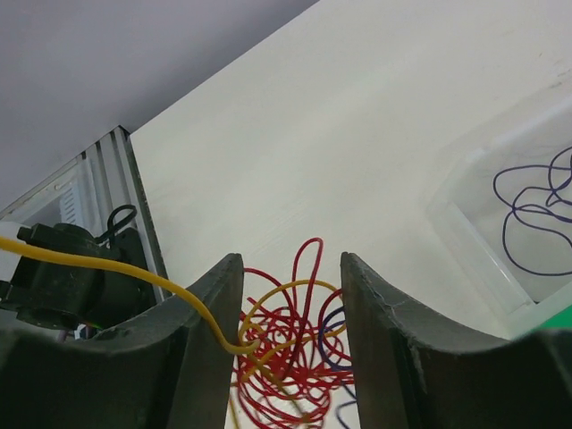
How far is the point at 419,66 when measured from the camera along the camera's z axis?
0.437 m

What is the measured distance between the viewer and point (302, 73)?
50.8cm

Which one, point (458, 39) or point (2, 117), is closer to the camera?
point (458, 39)

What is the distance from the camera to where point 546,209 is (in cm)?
31.0

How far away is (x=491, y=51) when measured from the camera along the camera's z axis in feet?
1.340

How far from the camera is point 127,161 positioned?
1.879 ft

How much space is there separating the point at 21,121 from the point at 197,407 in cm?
63.0

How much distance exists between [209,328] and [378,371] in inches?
1.48

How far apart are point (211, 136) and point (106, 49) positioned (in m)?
0.192

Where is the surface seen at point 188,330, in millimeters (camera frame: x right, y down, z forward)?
(-19, 23, 76)

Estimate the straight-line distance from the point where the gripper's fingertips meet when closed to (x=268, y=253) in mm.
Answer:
260

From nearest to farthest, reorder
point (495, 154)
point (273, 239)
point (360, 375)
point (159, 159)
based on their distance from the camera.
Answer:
point (360, 375) → point (495, 154) → point (273, 239) → point (159, 159)

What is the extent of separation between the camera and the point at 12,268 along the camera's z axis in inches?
12.29

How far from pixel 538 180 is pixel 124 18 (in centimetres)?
52.7

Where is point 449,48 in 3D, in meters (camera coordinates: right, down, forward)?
(0.185, -0.188, 0.432)

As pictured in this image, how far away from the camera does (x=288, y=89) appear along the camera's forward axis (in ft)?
1.654

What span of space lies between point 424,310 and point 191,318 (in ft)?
0.174

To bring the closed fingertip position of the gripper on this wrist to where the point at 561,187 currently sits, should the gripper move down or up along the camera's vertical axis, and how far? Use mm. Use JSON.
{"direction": "up", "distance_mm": 40}

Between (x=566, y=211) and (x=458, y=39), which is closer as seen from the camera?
(x=566, y=211)

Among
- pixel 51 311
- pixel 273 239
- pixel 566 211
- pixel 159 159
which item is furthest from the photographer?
pixel 159 159

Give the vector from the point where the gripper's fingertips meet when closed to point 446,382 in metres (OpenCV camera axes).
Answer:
(0.019, 0.004, -0.101)

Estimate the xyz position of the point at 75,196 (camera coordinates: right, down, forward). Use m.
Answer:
(-0.315, -0.027, 0.582)

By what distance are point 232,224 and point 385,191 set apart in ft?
0.572

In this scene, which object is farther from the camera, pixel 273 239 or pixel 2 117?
pixel 2 117

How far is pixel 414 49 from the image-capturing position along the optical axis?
17.78 inches

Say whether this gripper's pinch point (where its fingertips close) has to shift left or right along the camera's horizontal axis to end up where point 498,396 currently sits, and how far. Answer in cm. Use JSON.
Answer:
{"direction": "right", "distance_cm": 2.0}

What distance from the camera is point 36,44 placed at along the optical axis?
1.637 ft
